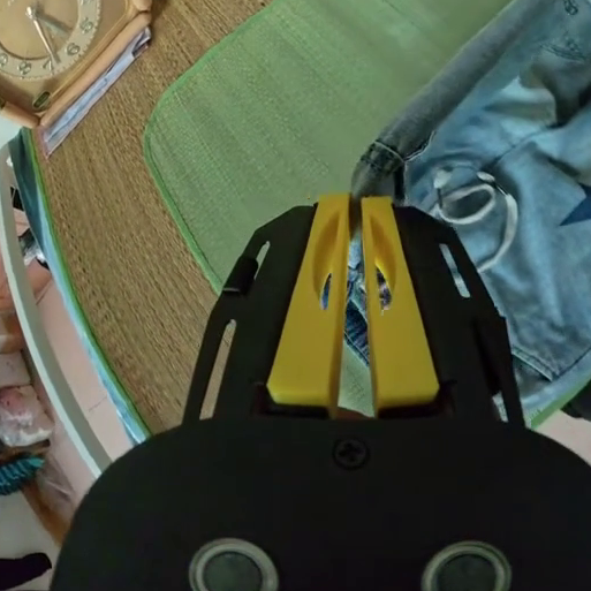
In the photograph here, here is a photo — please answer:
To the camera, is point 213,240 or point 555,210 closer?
point 555,210

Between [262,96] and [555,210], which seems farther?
[262,96]

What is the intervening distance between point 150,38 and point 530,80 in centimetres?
79.5

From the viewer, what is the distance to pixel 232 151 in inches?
20.20

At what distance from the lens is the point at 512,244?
1.244 ft

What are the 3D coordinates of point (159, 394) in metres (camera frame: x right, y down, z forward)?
(-0.264, 0.200, 0.608)

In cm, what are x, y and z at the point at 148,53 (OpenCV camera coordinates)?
(-36.3, -50.8, 55.6)

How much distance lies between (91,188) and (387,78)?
0.650 m

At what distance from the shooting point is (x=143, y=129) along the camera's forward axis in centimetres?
56.9

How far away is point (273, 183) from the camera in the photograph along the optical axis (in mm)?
496

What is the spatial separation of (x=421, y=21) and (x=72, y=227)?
84.2cm

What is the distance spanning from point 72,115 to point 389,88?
744 millimetres

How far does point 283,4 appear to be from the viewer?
45.5 cm

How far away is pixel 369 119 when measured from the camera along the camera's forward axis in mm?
439

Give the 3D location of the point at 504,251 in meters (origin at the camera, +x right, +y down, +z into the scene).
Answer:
(0.284, -0.048, 0.380)

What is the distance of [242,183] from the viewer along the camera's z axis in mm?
513

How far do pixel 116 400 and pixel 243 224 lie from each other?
1.550 ft

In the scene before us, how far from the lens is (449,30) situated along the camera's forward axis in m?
0.375

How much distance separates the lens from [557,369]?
0.367 metres

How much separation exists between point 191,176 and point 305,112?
0.233 meters
